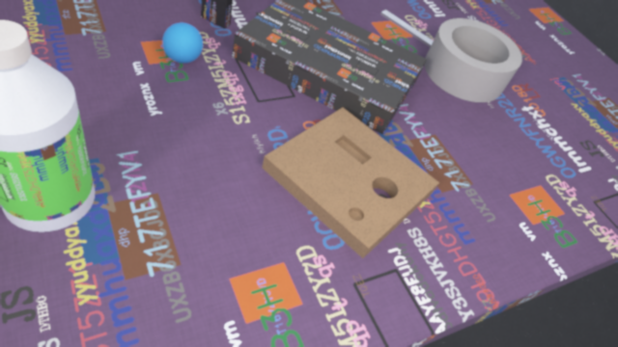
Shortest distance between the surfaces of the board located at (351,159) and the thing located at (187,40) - 6 inches
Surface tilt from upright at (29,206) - 0°
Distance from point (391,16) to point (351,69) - 8 inches
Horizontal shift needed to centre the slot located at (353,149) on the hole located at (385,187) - 2 inches
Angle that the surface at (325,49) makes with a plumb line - 90°
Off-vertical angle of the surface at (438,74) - 0°
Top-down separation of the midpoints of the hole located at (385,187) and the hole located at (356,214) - 2 inches
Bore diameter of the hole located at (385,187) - 1 inch
